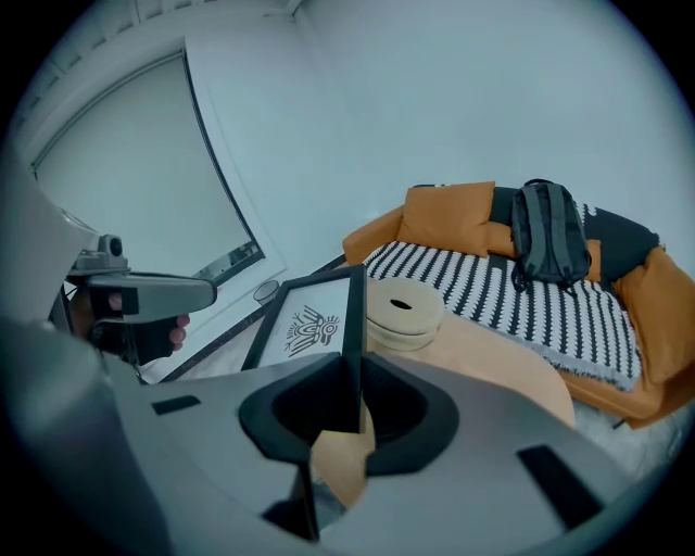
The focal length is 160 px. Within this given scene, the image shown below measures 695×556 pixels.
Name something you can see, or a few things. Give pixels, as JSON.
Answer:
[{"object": "backpack", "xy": [550, 234]}]

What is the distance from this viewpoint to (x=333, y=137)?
1.231 meters

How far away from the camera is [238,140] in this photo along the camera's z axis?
2.795 feet

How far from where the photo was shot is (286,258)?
54.35 inches

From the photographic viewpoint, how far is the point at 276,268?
4.434 ft

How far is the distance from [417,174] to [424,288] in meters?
0.951

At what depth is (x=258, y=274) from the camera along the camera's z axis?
4.246ft

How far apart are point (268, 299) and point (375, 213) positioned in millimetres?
1206

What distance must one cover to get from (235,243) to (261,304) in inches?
21.86

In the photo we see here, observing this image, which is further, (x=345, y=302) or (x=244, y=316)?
(x=244, y=316)

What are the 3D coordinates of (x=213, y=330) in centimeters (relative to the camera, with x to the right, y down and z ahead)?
(-116.8, 47.3, 110.6)

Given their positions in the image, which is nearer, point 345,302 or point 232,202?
point 345,302

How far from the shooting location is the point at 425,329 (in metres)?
0.313

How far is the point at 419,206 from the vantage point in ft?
2.860

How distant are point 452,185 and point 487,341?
80.8cm

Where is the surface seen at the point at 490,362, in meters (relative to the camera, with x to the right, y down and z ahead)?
(0.312, 0.196, 0.275)

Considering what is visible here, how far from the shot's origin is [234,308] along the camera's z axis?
46.38 inches

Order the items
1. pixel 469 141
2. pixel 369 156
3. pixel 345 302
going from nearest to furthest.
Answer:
1. pixel 345 302
2. pixel 469 141
3. pixel 369 156
